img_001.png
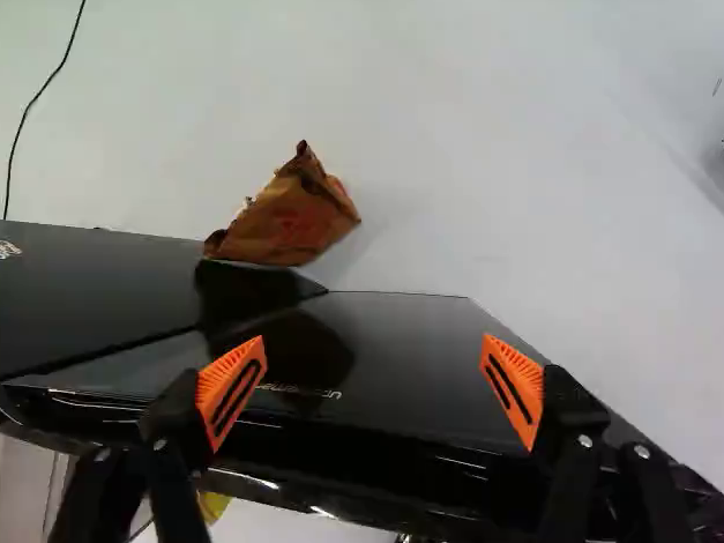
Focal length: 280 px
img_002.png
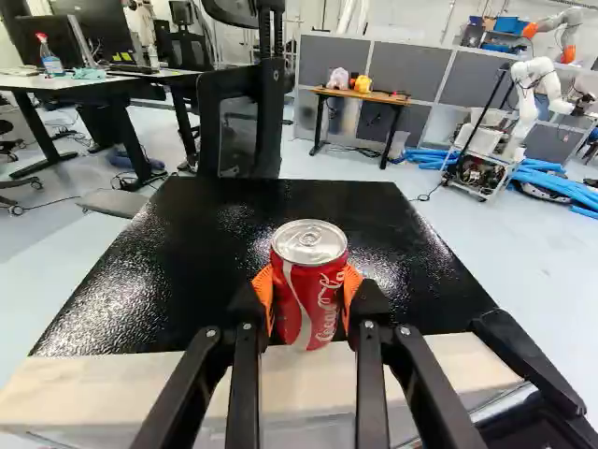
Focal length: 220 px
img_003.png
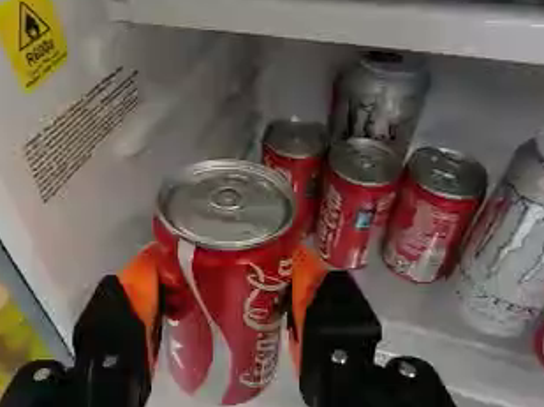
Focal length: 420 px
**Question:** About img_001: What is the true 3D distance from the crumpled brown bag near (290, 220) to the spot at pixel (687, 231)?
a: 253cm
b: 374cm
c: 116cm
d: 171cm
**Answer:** c: 116cm

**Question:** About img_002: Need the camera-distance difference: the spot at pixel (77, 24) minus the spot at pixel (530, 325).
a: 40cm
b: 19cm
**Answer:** b: 19cm

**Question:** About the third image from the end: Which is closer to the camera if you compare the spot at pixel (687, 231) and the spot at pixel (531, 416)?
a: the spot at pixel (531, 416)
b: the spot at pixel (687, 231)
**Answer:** a: the spot at pixel (531, 416)

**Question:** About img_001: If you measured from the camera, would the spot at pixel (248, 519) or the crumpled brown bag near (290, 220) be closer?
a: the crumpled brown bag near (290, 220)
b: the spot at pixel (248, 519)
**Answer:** a: the crumpled brown bag near (290, 220)

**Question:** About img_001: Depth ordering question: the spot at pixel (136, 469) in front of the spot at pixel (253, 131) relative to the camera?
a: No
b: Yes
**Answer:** b: Yes

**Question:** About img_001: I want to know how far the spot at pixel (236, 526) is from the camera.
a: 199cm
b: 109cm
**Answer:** b: 109cm

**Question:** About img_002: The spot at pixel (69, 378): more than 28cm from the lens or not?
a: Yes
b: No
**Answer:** b: No

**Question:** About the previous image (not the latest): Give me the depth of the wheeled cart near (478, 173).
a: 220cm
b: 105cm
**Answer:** a: 220cm

